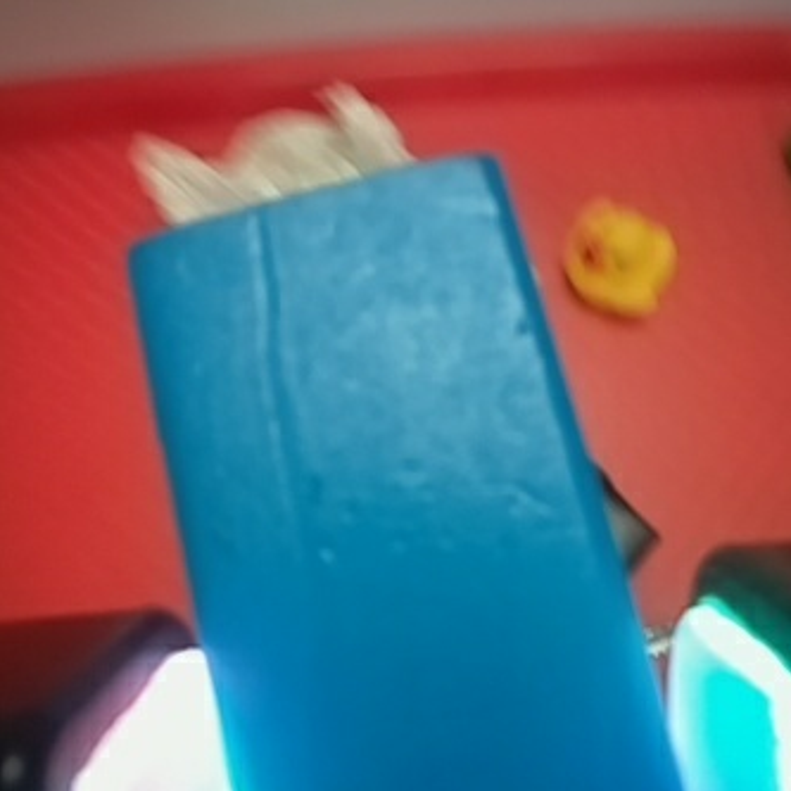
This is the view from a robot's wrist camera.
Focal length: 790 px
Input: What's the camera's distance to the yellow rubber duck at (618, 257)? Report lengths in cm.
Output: About 26.2 cm.
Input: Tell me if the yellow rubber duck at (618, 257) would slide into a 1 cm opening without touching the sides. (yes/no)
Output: No.
